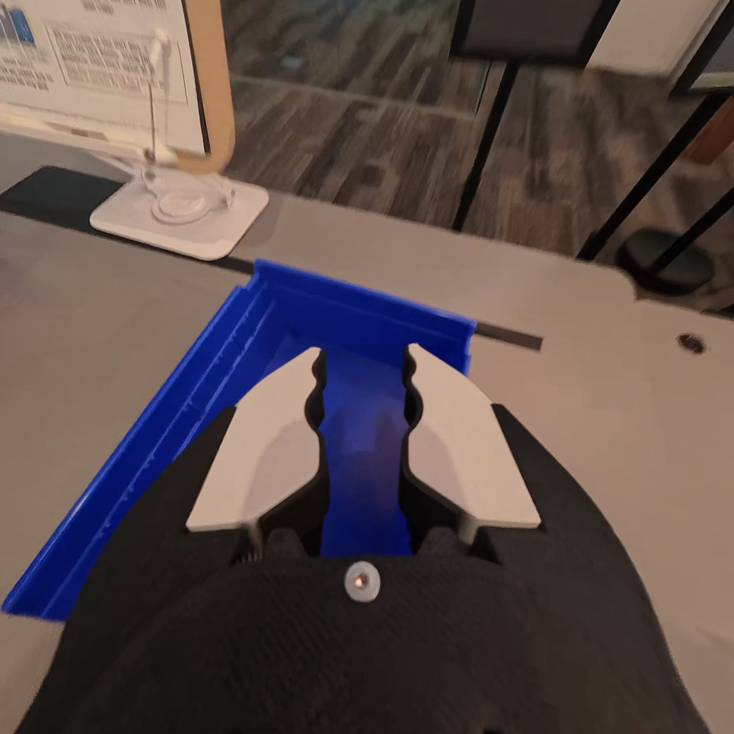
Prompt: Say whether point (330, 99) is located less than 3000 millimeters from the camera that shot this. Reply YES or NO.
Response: YES

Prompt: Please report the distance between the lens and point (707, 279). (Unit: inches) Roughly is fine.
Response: 53

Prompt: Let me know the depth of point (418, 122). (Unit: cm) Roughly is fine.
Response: 210

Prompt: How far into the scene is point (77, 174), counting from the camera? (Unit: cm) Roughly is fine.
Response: 51

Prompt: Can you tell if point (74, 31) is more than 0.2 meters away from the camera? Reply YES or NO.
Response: YES

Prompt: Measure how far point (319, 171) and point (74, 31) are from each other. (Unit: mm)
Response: 1731

